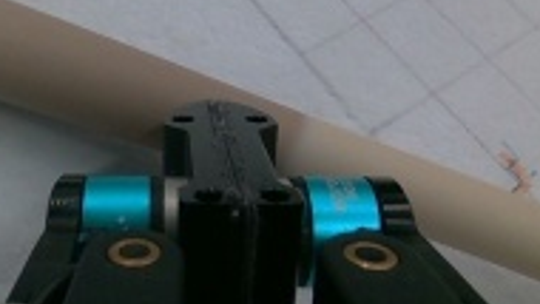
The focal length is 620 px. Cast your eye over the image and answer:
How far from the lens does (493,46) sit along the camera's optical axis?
0.519 ft

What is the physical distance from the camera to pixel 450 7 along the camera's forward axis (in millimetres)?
161

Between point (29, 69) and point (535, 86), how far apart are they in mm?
115

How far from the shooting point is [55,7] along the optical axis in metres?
0.131

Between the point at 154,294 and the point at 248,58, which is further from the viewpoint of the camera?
the point at 248,58

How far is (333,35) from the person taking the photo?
0.483 ft

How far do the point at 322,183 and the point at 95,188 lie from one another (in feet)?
0.099

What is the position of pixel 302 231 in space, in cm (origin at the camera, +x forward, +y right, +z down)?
(7.9, 0.4, 1.0)

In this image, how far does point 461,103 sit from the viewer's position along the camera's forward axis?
0.147m

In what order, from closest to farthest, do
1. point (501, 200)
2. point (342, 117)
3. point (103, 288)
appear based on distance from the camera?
1. point (103, 288)
2. point (501, 200)
3. point (342, 117)

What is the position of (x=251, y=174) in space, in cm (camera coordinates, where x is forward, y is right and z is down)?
(8.1, -0.3, 0.3)

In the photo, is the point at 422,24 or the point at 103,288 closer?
the point at 103,288

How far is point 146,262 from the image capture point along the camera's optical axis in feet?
0.223

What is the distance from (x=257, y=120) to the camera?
0.097 m

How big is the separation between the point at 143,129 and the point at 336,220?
36 millimetres

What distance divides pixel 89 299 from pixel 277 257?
0.025m

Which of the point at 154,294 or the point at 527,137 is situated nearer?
the point at 154,294

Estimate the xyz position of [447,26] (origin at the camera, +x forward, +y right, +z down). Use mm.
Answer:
(158, 42, -30)

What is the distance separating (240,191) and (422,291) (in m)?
0.023

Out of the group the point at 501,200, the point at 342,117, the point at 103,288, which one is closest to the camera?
the point at 103,288

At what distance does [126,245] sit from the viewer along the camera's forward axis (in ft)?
0.231

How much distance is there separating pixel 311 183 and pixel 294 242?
1.1cm

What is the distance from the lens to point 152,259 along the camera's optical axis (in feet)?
0.224
